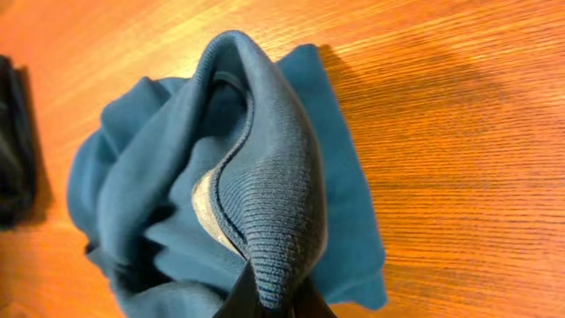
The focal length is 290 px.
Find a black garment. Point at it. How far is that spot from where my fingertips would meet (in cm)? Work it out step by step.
Where the fingertips would meet: at (279, 263), depth ≈ 9.5 cm
Black garment: at (16, 147), depth ≈ 45.4 cm
Ahead = object depth - fingertip depth = 45.4 - 9.5 = 35.9 cm
Right of the fingertips ≈ -42.2 cm
Down from the fingertips ≈ -5.3 cm
Straight-line distance = √(ahead² + right² + down²) = √(35.9² + (-42.2)² + (-5.3)²) = 55.7 cm
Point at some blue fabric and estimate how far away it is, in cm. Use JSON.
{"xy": [132, 207], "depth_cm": 16.9}
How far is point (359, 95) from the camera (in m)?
0.192
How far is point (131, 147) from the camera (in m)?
0.176
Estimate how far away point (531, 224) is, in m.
0.153
